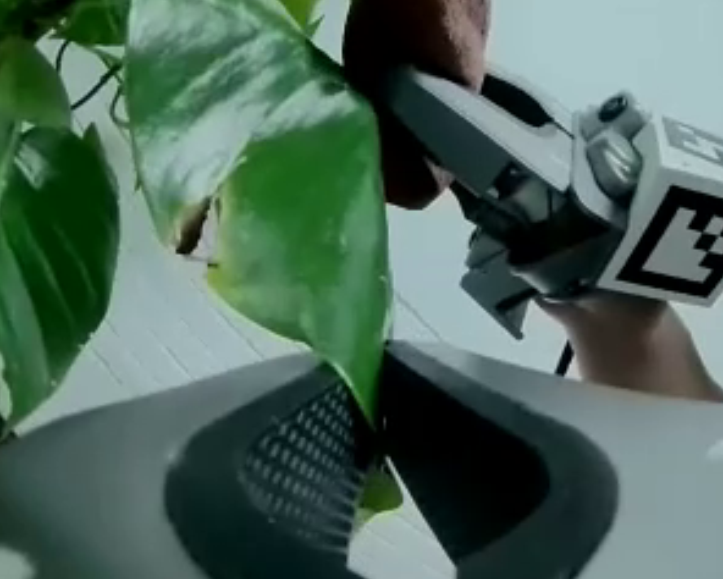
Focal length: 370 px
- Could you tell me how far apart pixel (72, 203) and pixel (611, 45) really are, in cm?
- 90.9 cm
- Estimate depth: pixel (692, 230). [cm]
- 11.7 cm
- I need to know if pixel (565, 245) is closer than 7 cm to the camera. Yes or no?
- no
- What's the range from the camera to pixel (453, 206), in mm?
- 613 mm
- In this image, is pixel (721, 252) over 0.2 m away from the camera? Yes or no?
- no
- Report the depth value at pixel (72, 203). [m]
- 0.207 m
